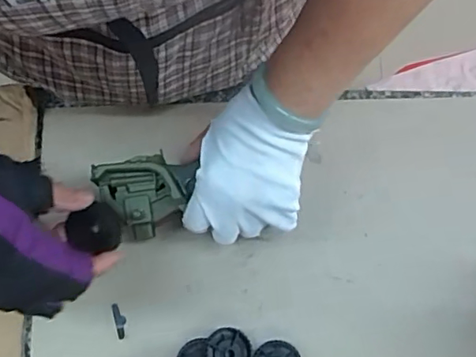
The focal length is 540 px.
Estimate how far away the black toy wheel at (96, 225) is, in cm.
43.0
